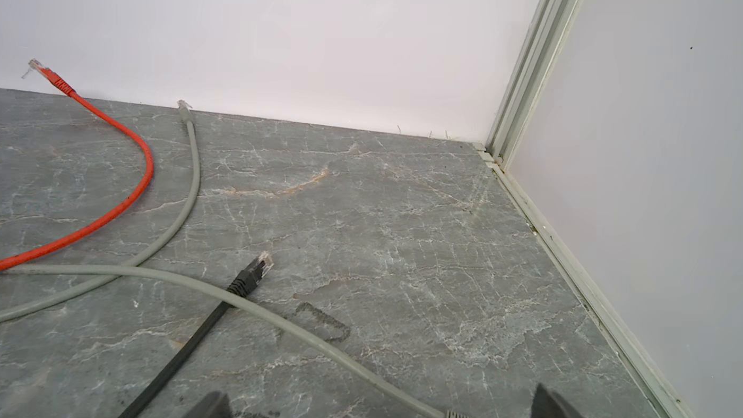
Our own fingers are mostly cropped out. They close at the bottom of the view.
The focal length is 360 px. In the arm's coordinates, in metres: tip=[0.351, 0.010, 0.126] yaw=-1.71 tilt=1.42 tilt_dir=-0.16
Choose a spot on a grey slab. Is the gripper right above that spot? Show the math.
Grey slab: at (413, 270)
Going straight down, the gripper lands: below the image
Gap right in the image ≈ 0.050 m
Gap up in the image ≈ 0.173 m
Image right, in the arm's axes = (cos(yaw), sin(yaw)) = (cos(-1.71), sin(-1.71)) = (-0.139, -0.990)
Image up, in the arm's axes = (-sin(yaw), cos(yaw)) = (0.990, -0.139)
Move = gap right · image right + gap up · image up = 0.050 · (-0.139, -0.990) + 0.173 · (0.990, -0.139) = (0.164, -0.074) m
Target = tip + move = (0.351, 0.010) + (0.164, -0.074) = (0.515, -0.064) m
Distance to move = √(0.164² + (-0.074)²) = 0.180 m
Lined up (within 0.02 m)? 0.180 ≥ 0.02, so no
